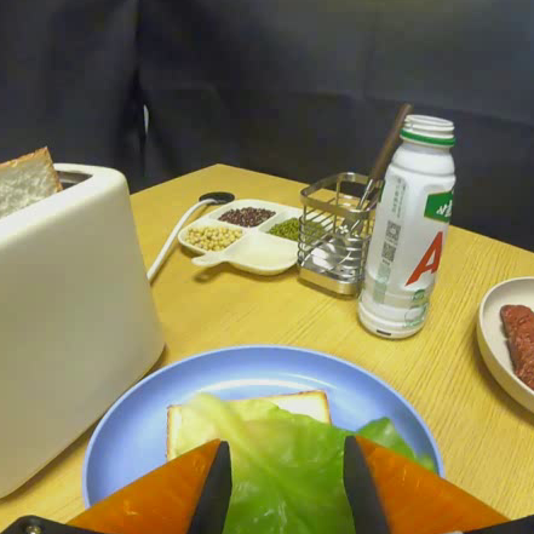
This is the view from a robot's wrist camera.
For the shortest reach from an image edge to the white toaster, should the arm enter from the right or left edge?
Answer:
left
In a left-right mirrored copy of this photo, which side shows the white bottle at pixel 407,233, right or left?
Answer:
left
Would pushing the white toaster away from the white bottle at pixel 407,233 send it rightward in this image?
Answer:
no
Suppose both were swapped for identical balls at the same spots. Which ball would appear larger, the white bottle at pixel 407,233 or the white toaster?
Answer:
the white toaster
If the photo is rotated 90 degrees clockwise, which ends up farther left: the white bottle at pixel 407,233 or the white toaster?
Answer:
the white toaster
